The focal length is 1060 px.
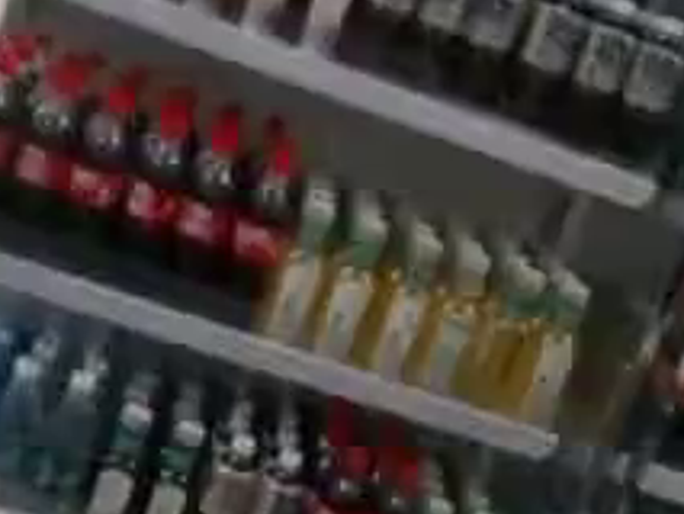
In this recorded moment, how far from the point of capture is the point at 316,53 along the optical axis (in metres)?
1.34

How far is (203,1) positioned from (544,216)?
2.278 ft

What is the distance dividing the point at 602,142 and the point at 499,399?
371mm

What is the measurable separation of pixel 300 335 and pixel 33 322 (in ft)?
1.35

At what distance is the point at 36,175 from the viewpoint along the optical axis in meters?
1.30

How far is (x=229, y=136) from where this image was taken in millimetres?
1383

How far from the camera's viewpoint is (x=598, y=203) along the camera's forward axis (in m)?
1.73

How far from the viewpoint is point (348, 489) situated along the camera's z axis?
1399mm

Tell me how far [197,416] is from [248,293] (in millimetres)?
194

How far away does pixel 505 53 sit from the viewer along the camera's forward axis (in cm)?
138.0

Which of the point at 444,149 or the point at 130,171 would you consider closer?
the point at 130,171

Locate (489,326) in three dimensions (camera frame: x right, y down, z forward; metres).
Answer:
(0.195, 0.094, 1.413)

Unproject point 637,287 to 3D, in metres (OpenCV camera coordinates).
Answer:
(0.380, 0.041, 1.377)

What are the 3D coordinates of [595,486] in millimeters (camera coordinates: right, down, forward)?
(322, 294, 1341)

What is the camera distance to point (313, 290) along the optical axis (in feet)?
4.50

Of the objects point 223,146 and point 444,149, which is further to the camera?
point 444,149

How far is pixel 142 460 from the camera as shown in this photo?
1.40 metres

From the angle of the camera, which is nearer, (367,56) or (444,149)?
(367,56)

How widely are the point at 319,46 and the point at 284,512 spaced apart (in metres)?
0.61

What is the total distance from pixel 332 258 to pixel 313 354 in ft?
0.42

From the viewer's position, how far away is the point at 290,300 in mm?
1370
